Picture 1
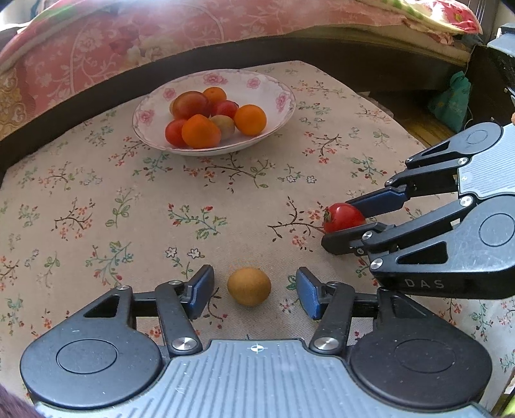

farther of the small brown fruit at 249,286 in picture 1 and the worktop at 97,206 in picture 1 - the worktop
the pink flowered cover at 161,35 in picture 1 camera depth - 0.26 m
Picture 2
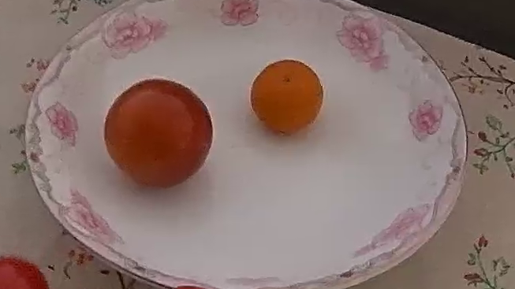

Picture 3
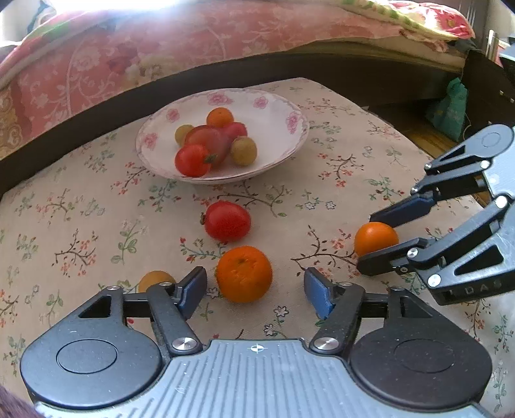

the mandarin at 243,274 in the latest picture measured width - 0.04 m
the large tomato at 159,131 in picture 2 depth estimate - 0.22 m
